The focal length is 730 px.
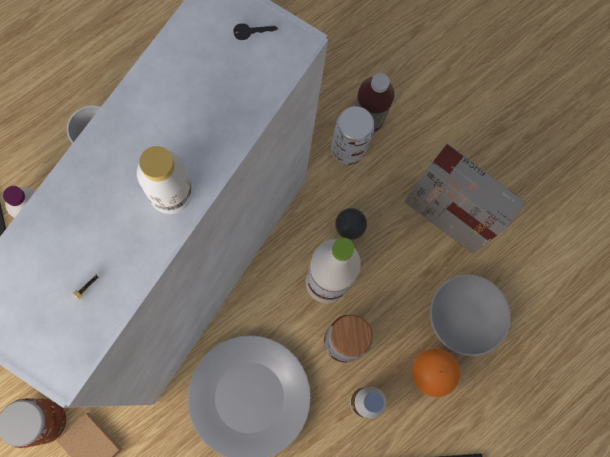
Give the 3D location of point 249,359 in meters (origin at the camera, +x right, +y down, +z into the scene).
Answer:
(-0.096, 0.227, 1.267)

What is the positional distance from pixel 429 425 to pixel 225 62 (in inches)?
29.76

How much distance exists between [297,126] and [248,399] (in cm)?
52.6

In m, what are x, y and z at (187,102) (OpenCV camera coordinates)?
(-0.126, -0.135, 0.790)

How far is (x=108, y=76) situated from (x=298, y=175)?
1.439ft

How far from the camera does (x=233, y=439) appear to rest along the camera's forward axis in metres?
1.232

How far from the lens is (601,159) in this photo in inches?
54.67

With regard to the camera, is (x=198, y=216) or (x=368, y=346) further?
(x=368, y=346)

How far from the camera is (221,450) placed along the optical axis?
1.214m

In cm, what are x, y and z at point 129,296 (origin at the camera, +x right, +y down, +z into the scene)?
(-17.6, 6.8, 74.0)

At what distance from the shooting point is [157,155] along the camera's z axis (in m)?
0.668

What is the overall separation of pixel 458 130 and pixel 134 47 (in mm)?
634

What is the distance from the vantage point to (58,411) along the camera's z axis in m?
1.198

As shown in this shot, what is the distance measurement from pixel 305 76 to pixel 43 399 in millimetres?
715

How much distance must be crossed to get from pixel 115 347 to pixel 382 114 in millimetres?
720

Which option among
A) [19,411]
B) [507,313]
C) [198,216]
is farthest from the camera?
[507,313]

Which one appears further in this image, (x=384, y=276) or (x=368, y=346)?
(x=384, y=276)

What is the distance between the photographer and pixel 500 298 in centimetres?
128.7

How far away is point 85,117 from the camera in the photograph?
1276 mm

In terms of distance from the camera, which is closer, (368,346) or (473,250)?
(368,346)

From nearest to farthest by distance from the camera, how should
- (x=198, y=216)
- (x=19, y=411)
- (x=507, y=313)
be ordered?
(x=198, y=216)
(x=19, y=411)
(x=507, y=313)

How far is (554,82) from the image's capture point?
1420 millimetres

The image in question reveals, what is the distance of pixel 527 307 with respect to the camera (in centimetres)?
131.7
